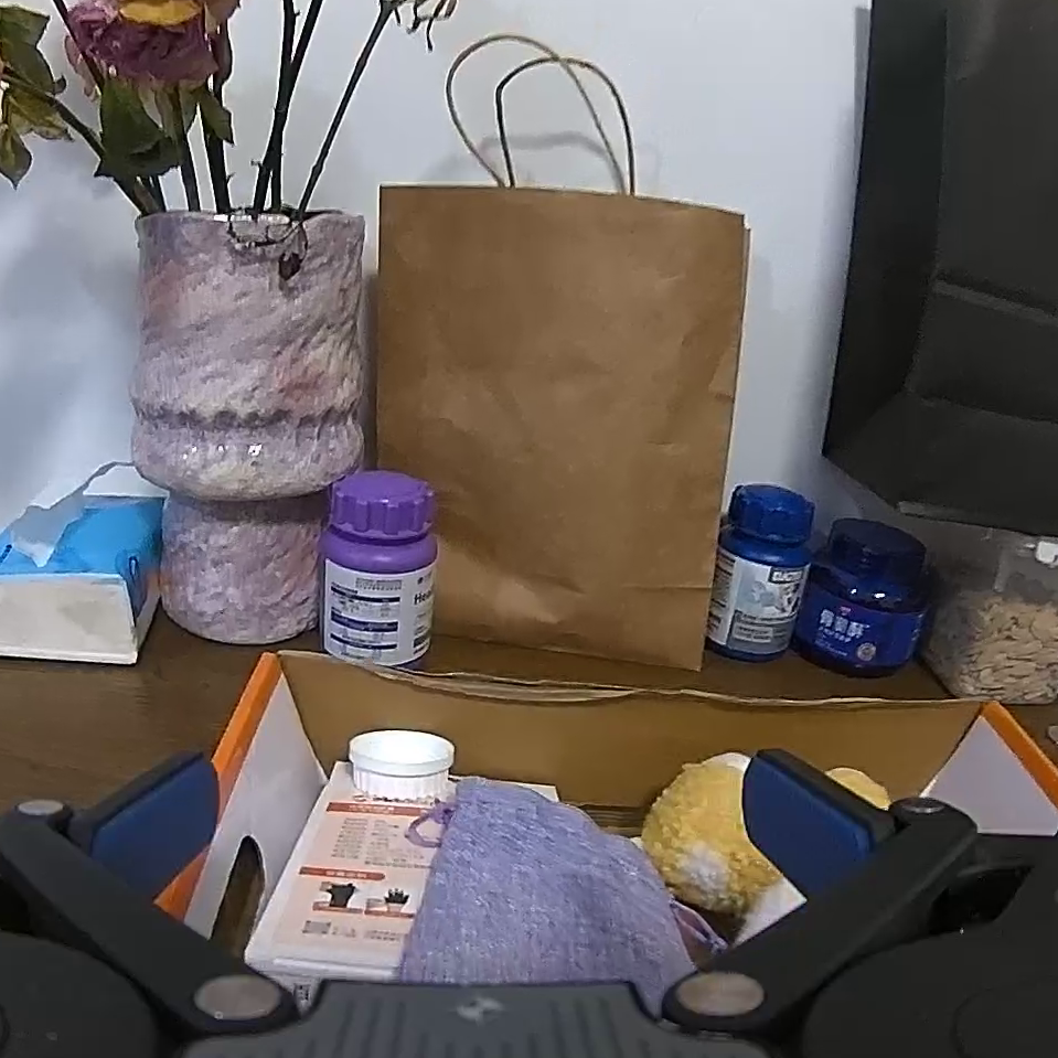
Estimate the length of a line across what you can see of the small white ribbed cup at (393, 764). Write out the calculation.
True size ≈ 4.0 cm
Opposite edges: (348, 760), (451, 771)
Apparent size = √((451 − 348)² + (771 − 760)²) = 104 px
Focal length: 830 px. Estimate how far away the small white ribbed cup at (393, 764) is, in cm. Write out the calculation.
Depth = focal length × true size ÷ apparent size = 830 × 4.0 ÷ 104 = 31.9 cm
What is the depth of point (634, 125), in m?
0.443
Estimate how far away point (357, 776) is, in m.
0.305
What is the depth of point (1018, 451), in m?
0.388
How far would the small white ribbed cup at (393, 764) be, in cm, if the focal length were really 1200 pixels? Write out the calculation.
Depth = focal length × true size ÷ apparent size = 1200 × 4.0 ÷ 104 = 46.2 cm
